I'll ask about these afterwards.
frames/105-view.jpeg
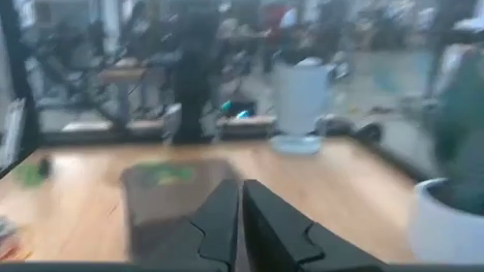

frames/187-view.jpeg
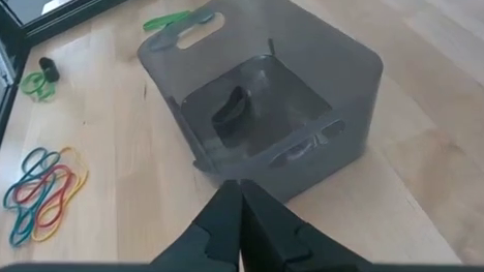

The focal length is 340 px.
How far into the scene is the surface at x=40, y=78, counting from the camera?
approximately 0.516 m

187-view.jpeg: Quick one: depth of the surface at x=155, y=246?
approximately 0.273 m

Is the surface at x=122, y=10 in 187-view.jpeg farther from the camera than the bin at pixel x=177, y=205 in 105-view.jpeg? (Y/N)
Y

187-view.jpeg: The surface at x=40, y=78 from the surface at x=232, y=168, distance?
approximately 0.460 m

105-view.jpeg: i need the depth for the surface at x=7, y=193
approximately 0.507 m

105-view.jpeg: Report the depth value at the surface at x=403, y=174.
approximately 0.618 m

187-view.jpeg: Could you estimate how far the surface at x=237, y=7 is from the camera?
approximately 0.341 m

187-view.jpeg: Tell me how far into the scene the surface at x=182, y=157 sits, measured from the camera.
approximately 0.329 m

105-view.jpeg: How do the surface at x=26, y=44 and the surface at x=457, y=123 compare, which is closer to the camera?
the surface at x=457, y=123

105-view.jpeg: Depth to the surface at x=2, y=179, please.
approximately 0.553 m

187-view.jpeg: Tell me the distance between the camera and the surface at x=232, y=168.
approximately 0.208 m

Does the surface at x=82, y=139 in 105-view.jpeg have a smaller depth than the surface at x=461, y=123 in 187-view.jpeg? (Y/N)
N

